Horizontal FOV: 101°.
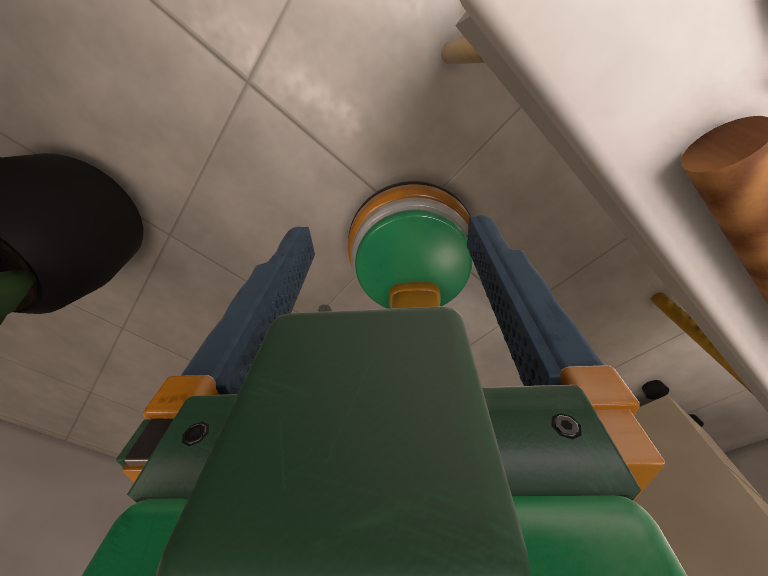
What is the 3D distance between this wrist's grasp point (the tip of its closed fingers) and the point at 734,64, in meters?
0.250

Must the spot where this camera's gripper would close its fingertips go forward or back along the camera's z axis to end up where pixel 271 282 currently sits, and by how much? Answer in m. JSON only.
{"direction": "back", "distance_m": 0.045}

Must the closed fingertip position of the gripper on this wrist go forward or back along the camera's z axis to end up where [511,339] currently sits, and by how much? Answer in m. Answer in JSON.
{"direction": "back", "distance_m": 0.064}

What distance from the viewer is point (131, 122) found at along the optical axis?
3.031 feet

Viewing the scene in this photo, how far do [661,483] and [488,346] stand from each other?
2.823ft

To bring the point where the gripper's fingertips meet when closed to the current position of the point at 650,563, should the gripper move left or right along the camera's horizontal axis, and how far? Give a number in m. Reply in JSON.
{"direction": "right", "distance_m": 0.030}

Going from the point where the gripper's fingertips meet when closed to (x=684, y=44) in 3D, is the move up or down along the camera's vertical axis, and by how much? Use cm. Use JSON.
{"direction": "up", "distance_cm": 12.3}

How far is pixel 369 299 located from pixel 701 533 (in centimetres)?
146.1

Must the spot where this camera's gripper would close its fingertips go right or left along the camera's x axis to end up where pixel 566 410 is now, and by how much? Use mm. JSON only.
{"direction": "right", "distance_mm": 31}

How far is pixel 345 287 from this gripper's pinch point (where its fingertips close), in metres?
1.086

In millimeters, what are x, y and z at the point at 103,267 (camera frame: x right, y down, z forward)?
(-835, -61, 948)

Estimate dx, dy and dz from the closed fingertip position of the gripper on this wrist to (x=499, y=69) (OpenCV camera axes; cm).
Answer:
(9.8, -16.4, 11.2)

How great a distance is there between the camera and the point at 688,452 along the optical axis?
128.0cm

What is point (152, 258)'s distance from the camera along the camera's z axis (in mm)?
1188

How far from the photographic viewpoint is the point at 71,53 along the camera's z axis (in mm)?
833

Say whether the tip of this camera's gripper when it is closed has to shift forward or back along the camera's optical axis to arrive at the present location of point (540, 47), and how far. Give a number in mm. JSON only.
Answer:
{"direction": "forward", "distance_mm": 33}

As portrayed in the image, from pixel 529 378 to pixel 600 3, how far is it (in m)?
0.232

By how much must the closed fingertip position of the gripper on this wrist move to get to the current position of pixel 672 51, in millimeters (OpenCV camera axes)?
(178, -121, 32)

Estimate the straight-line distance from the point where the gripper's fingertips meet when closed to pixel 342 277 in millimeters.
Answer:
1061

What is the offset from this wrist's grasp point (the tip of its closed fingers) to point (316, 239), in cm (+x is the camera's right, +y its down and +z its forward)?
(-24.1, -14.4, 95.8)
